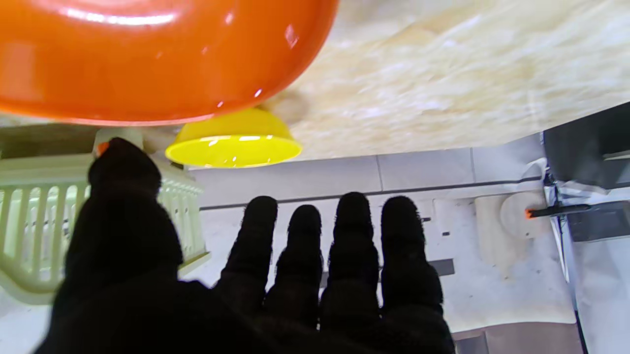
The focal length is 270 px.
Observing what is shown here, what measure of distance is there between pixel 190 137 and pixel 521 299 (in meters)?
0.817

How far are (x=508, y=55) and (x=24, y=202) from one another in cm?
50.0

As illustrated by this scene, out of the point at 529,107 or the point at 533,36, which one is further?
the point at 529,107

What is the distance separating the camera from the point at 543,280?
645 mm

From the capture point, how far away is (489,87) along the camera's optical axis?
287 mm

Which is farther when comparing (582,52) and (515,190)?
(515,190)

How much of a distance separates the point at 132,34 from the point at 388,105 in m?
0.251

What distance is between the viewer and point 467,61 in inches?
9.06

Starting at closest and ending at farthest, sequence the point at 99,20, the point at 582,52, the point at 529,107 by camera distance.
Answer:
the point at 99,20 < the point at 582,52 < the point at 529,107

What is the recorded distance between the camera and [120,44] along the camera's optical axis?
159mm

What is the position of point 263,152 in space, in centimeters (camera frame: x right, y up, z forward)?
(-4.5, 3.8, 33.3)

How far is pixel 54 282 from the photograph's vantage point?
0.909 ft

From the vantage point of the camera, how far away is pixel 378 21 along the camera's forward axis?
17.3cm

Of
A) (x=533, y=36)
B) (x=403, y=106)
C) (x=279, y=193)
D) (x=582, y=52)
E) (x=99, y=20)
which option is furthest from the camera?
(x=279, y=193)

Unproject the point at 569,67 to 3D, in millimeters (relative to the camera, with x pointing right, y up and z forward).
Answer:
(261, 112, 254)

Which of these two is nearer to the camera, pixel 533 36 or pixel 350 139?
pixel 533 36

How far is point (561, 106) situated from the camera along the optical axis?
373 mm

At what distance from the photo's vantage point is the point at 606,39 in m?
0.210

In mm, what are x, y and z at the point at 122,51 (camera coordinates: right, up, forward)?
(-107, 80, 162)

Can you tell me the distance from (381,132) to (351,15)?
0.867 ft

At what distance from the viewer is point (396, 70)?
0.235 m

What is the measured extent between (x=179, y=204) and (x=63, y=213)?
16.1 cm

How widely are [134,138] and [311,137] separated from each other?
0.766 feet
